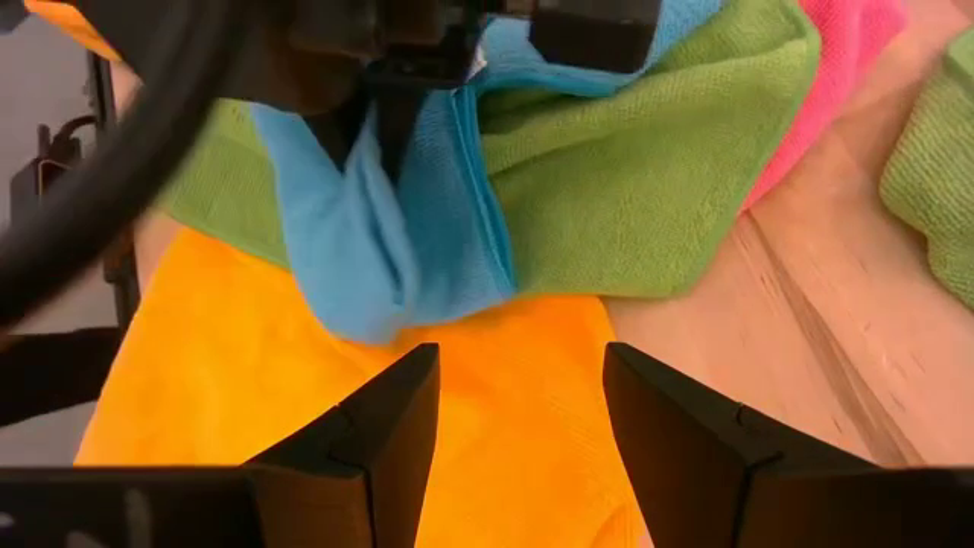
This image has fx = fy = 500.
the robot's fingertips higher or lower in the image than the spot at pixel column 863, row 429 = higher
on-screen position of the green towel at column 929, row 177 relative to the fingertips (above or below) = above
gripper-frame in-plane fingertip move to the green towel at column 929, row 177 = right by 15.3 centimeters / up by 2.7 centimeters
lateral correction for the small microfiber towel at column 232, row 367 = left by 14.7 centimeters
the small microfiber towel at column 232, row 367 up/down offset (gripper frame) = down by 8.6 centimeters
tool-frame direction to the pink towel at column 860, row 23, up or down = up
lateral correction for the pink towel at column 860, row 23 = right by 13.4 centimeters
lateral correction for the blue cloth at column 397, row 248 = left by 4.4 centimeters
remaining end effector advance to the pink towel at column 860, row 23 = 11.3 centimeters
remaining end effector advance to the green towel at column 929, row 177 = 8.4 centimeters
